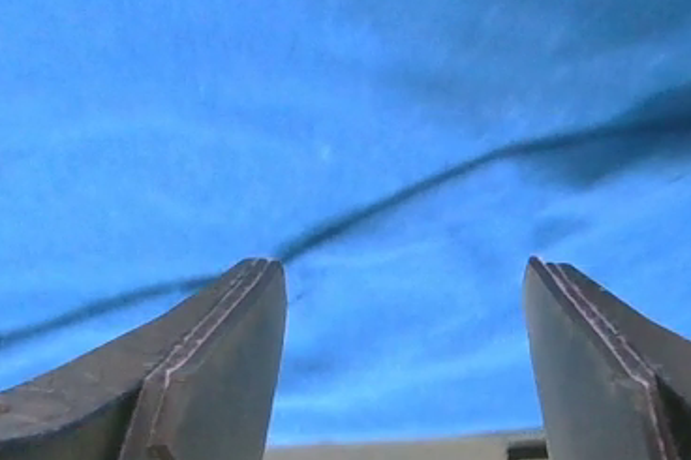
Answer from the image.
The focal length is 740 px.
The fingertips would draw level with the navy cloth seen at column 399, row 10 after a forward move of 60 mm.
